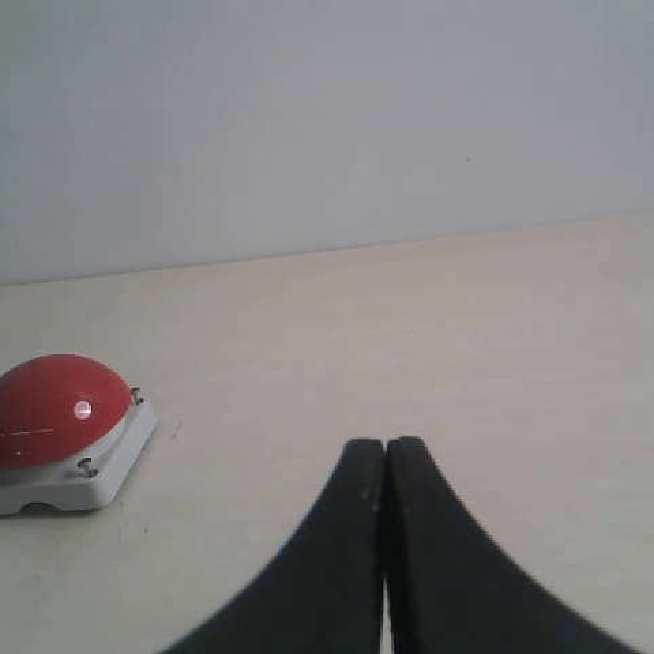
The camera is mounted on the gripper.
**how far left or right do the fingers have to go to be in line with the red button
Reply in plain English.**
My estimate is 18.4 cm left.

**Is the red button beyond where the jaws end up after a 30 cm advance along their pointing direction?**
no

